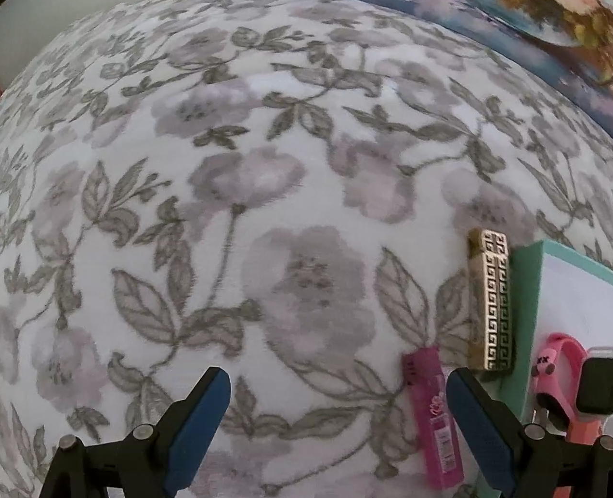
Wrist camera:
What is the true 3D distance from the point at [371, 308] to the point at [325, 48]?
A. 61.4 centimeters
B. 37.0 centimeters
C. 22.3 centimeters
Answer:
C
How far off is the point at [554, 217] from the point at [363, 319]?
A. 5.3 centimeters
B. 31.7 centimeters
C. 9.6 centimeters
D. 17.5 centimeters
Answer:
D
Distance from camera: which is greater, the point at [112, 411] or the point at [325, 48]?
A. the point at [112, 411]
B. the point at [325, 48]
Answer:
B
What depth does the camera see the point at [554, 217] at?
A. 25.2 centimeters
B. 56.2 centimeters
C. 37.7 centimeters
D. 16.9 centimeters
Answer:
D
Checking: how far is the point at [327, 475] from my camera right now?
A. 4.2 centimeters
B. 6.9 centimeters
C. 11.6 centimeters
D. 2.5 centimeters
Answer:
C
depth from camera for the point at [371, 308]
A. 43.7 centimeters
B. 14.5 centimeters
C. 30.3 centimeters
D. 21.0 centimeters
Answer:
B
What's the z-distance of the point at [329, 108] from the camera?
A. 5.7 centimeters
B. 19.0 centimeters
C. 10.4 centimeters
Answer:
B
